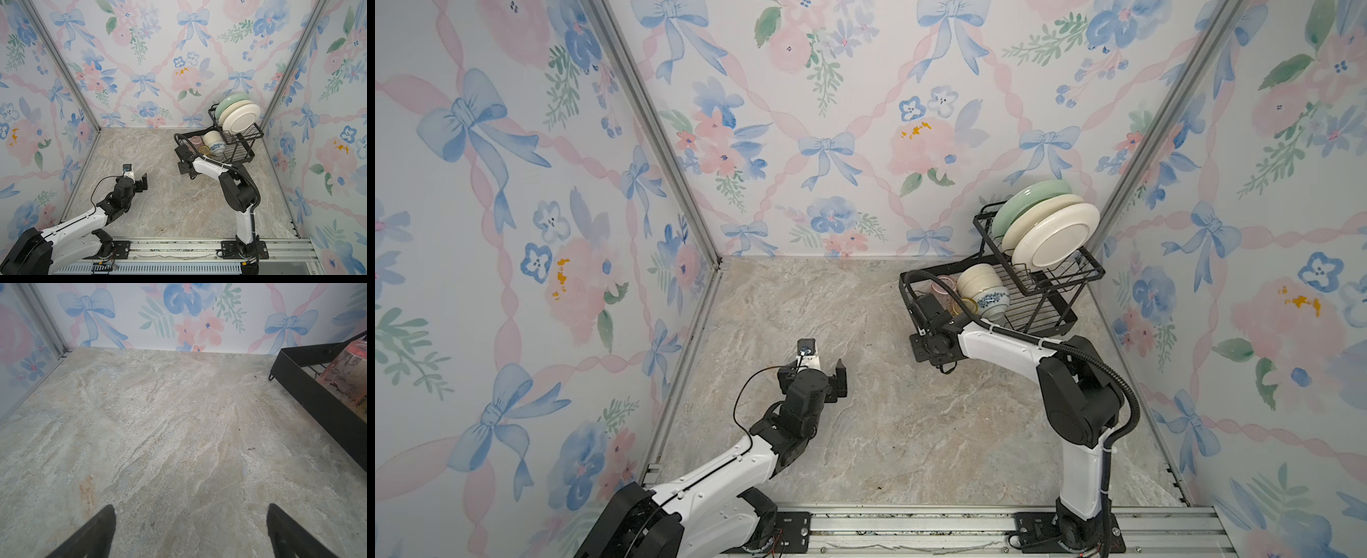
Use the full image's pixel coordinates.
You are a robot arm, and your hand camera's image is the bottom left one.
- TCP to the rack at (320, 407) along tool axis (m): 0.19
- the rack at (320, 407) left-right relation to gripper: right
